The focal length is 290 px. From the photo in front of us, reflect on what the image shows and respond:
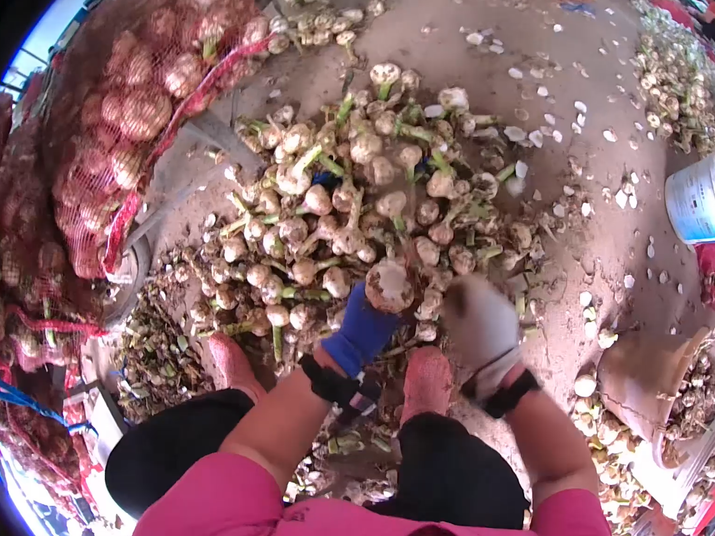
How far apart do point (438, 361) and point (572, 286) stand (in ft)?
1.122

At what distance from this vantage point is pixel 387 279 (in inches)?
12.75

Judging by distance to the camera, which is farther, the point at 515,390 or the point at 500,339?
the point at 500,339

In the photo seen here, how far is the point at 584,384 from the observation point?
435 millimetres

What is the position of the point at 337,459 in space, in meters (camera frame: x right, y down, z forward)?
(-0.058, 0.433, 0.544)

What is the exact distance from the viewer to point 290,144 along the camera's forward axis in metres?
0.469

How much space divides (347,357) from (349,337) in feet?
0.086

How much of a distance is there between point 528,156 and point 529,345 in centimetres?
41.5

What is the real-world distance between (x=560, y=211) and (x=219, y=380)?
2.940 ft

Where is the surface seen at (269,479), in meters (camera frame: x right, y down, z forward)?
(-0.095, 0.207, 0.217)

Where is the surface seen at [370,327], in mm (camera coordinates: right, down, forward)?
(15, 72, 340)

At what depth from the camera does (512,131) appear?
507 millimetres

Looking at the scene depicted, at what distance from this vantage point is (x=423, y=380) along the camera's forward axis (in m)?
0.490

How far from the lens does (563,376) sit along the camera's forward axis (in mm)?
479

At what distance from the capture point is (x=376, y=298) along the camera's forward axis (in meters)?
0.321

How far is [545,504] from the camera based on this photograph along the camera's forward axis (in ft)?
0.578

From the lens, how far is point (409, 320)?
560 mm

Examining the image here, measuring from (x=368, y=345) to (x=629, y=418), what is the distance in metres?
0.526

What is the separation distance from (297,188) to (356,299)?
25.3 centimetres
